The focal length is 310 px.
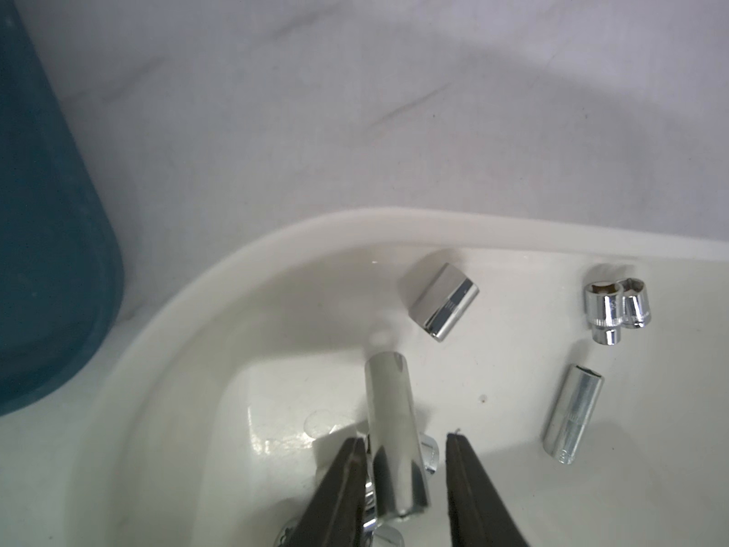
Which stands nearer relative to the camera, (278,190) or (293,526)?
(278,190)

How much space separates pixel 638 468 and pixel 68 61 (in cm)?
29.6

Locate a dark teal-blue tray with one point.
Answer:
(16,237)

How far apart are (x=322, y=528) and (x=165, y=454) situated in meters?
0.079

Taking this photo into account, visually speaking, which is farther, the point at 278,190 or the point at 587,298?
the point at 587,298

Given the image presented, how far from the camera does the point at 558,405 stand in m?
0.160

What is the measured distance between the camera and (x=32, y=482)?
10.4 centimetres

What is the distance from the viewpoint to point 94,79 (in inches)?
3.42

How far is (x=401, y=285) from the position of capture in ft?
0.393

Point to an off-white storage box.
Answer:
[466,224]

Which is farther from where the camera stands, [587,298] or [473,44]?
[587,298]

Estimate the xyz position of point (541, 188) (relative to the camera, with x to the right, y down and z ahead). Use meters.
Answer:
(0.079, -0.036, 0.130)

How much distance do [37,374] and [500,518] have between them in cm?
12.2

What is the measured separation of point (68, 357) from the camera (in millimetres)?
93

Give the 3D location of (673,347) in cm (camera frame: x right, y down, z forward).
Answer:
(17.1, 3.8, 15.3)

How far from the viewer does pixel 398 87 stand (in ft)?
0.351

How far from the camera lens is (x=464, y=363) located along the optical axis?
136 millimetres

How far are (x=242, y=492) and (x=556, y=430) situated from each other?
0.156m

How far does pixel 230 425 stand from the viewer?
0.115m
